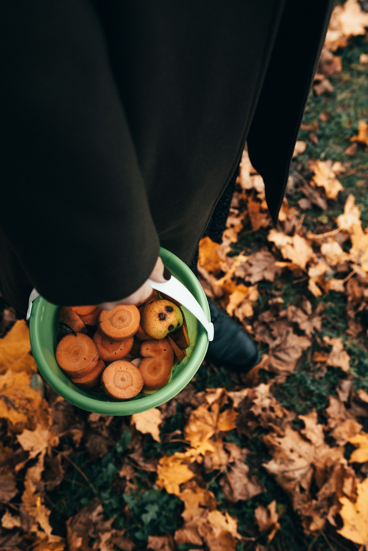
how wide is the sliced carrot at pixel (156, 362), more than 7 centimeters?
A: No
B: Yes
A: No
Please estimate the real-world length of the sliced carrot at pixel (156, 362), taking its longest visible dimension.
A: 3.1 centimeters
B: 6.4 centimeters
B: 6.4 centimeters
will need to grip the green pear at pixel (161, 318), how wide is it
A: 10.7 centimeters
B: 22.0 centimeters
C: 5.2 centimeters
C: 5.2 centimeters
What does the black shoe measure across?
A: 8.6 centimeters
B: 4.0 centimeters
C: 1.9 centimeters
A: 8.6 centimeters
To pick up the green plastic bucket, how wide is it across?
A: 53.2 centimeters
B: 12.4 centimeters
C: 32.7 centimeters
D: 20.1 centimeters
D: 20.1 centimeters
What depth would a depth sensor at the camera report for the green pear at pixel (161, 318)?
A: 267.1 centimeters
B: 157.0 centimeters
C: 54.3 centimeters
D: 92.3 centimeters
C: 54.3 centimeters
